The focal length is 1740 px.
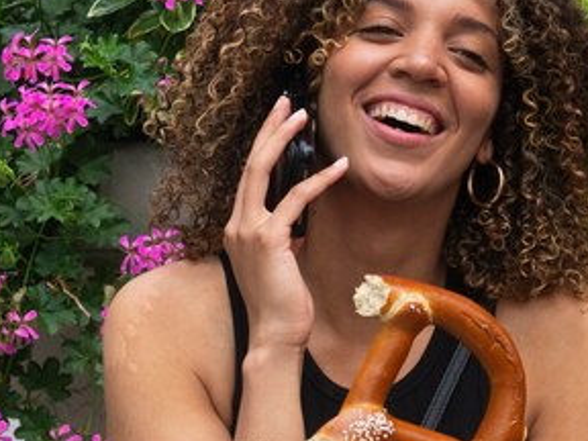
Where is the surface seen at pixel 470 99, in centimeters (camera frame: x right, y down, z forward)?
(23, -16, 223)

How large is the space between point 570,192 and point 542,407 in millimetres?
318

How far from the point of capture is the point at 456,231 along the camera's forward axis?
96.1 inches

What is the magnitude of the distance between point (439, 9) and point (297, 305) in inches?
18.4

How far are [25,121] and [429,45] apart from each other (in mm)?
910

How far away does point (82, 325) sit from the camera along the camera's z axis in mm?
3009

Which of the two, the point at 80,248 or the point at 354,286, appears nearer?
the point at 354,286

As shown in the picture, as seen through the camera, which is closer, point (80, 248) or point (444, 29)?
point (444, 29)

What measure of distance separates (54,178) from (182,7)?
37cm

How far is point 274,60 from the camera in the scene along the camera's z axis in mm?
2394

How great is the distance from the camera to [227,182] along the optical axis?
8.10 feet

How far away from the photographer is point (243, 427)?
2.05m

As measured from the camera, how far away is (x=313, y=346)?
2.40 m

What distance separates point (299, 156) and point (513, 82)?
1.14ft

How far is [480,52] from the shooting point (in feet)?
7.44

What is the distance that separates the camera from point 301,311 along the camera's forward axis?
6.72ft

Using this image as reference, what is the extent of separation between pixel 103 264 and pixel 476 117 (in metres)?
1.09

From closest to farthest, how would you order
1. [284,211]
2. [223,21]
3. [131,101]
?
1. [284,211]
2. [223,21]
3. [131,101]

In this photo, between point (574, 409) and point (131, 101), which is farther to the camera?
point (131, 101)

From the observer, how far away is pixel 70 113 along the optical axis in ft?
9.51

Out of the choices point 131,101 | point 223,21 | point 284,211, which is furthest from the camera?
point 131,101

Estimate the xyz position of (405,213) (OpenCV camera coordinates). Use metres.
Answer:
(0.15, -0.01, 2.33)

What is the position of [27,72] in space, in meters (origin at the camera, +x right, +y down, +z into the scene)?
(-0.45, -0.25, 2.97)
